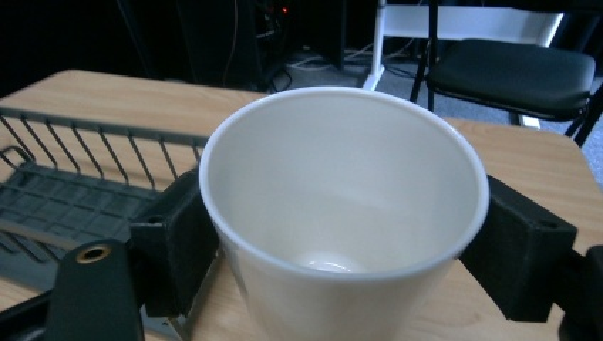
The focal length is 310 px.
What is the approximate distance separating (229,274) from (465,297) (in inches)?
6.71

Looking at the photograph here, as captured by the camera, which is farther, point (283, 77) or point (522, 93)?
point (283, 77)

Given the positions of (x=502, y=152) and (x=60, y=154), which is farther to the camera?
(x=60, y=154)

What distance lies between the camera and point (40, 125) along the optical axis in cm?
43.1

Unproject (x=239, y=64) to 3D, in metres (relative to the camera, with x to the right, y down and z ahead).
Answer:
(-0.305, -0.526, 1.536)

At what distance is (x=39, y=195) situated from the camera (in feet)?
0.872

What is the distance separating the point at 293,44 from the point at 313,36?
21.1cm

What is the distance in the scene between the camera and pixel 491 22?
144.4 cm

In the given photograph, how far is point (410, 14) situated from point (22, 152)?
1.668 m

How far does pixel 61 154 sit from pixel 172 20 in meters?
1.091

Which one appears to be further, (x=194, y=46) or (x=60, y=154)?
(x=194, y=46)

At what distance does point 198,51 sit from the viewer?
1.364 m

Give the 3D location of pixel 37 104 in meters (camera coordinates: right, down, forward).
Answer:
(-0.415, -0.104, 0.483)

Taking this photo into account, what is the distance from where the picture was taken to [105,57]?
1.308 metres

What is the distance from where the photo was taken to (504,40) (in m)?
1.464

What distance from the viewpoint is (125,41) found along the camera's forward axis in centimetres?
133.7

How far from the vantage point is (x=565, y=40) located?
150.9cm

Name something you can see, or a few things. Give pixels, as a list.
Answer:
- wire basket (57, 192)
- white cup (342, 213)
